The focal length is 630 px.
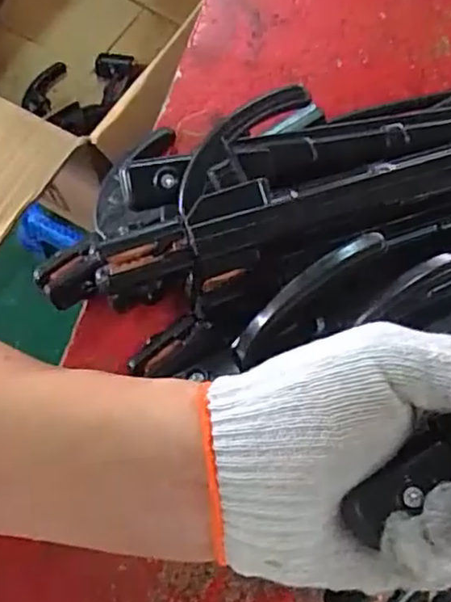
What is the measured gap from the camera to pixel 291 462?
0.213 metres

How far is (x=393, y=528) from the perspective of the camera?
0.206m

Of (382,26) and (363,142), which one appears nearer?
(363,142)

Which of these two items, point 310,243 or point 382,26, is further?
point 382,26

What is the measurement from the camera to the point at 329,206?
0.291m

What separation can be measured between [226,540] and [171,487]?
0.027 meters

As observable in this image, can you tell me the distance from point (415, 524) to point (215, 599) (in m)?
0.162

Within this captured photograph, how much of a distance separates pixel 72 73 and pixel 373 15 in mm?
444

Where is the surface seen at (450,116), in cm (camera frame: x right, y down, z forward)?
(12.1, -9.9, 33.0)

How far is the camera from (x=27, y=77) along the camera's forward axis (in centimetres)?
78.7

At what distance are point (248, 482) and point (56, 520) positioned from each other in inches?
3.49

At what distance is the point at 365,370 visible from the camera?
8.31 inches

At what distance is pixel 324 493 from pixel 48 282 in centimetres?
20.9

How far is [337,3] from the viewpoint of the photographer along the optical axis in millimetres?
451

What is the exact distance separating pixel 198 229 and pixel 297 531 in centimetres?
13.2

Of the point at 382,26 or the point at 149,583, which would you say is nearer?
the point at 149,583

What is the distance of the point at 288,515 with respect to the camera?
8.54 inches

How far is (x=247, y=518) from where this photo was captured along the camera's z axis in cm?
22.2

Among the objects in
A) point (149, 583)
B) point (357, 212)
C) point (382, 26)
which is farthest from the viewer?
point (382, 26)

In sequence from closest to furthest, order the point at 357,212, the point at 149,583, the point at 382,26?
the point at 357,212
the point at 149,583
the point at 382,26

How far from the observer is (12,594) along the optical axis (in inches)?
13.06

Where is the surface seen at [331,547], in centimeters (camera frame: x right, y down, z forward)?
(3.8, 8.7, 22.5)

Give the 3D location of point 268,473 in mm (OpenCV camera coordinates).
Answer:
(15, 58, 216)
